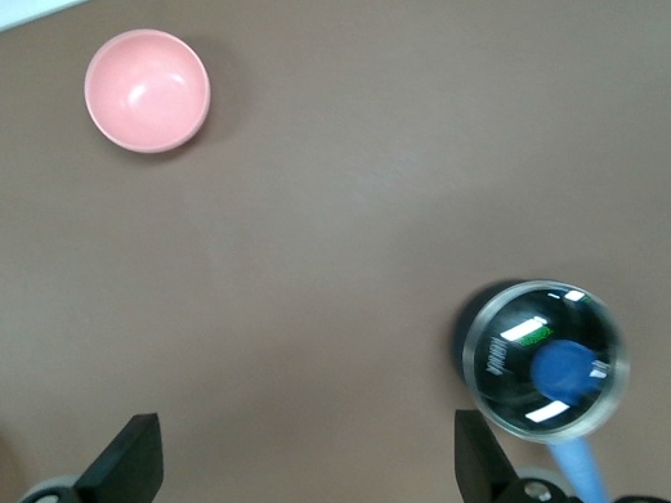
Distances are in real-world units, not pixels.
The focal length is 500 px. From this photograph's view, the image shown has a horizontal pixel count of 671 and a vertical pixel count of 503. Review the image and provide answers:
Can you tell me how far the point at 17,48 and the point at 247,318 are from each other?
436 millimetres

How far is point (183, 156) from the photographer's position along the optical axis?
61.1cm

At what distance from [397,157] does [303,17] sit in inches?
8.22

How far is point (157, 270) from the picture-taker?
61.4cm

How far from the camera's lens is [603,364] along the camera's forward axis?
0.507 metres

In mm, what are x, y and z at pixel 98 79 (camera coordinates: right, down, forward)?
(-281, -205, 585)

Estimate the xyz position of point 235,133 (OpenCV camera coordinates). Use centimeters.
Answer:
(-12.3, -14.6, 61.0)

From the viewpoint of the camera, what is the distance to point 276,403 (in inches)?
24.28

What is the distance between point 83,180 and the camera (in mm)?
610

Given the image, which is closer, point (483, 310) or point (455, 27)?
point (483, 310)

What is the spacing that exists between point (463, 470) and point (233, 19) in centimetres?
60.4

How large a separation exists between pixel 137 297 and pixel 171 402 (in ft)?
0.442

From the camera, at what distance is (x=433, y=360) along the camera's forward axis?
61.9cm

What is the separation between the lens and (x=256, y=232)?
0.614m

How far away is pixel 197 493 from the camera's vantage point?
0.615 meters

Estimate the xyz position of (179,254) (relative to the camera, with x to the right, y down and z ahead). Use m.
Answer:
(-0.191, 0.003, 0.614)

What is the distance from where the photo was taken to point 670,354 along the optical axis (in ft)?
2.035

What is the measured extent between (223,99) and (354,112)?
0.162 m

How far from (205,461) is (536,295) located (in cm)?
43.7

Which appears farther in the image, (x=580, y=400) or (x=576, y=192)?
(x=576, y=192)
